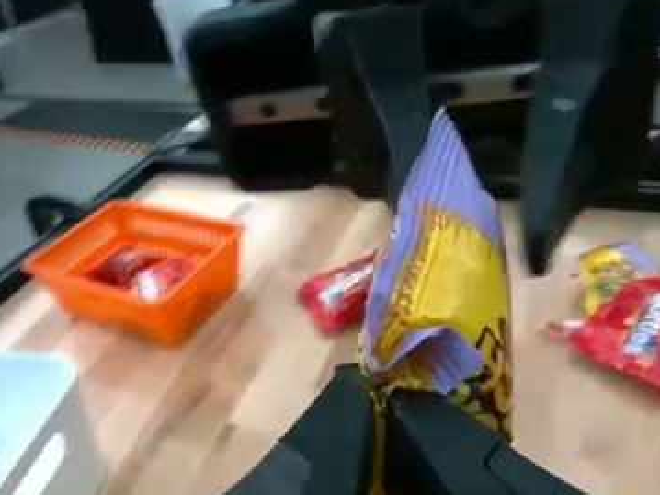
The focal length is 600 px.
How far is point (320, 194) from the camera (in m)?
0.637
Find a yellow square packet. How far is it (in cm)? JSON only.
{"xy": [434, 339], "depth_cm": 9.5}
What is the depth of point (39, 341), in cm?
49.4
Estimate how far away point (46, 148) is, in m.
3.260
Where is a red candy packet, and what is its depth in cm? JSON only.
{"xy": [333, 293], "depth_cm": 47.5}
